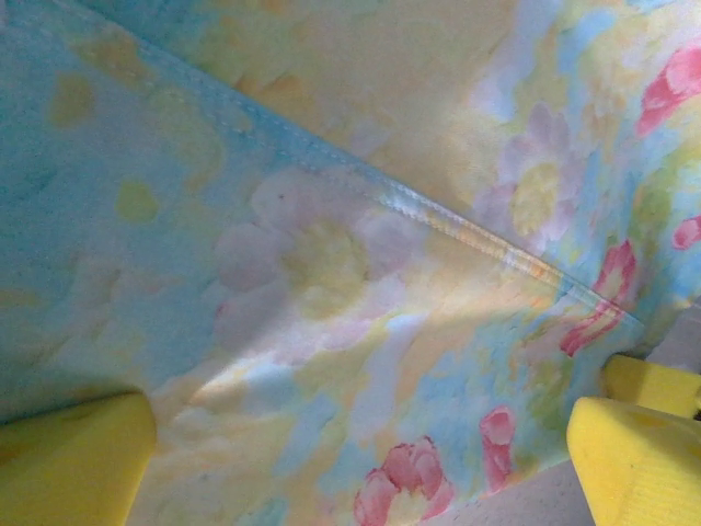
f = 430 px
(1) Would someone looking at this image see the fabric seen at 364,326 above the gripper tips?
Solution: yep
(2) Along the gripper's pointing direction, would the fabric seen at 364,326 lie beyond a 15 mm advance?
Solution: yep
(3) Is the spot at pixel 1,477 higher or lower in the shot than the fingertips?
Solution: lower
